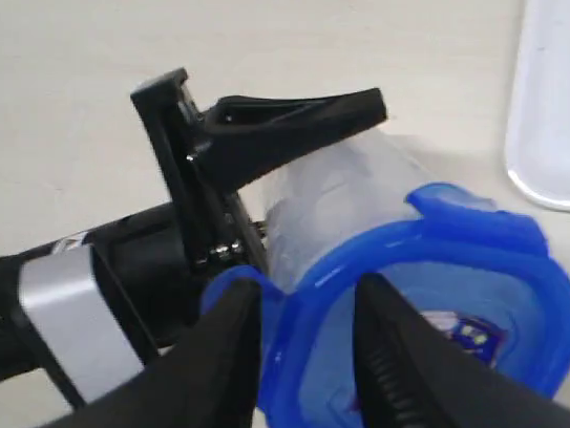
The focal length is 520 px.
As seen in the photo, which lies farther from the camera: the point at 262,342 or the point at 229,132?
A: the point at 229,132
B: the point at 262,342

A

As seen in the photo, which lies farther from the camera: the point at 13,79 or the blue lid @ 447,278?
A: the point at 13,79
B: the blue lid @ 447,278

A

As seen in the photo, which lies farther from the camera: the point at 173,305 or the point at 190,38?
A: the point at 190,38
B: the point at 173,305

A

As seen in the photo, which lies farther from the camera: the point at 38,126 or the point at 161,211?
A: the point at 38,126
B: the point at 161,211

A

